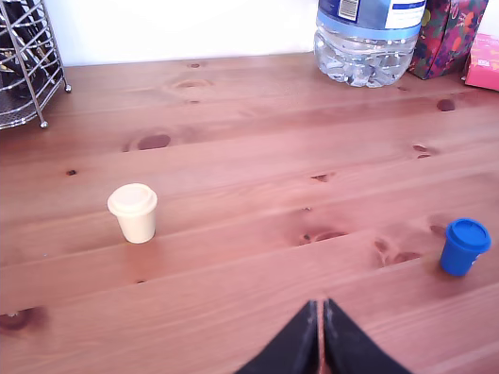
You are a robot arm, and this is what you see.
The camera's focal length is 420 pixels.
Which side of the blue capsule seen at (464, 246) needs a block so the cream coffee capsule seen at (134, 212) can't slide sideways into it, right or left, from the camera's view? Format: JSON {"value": "left"}
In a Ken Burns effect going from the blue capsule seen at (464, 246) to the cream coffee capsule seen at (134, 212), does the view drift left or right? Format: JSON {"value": "left"}
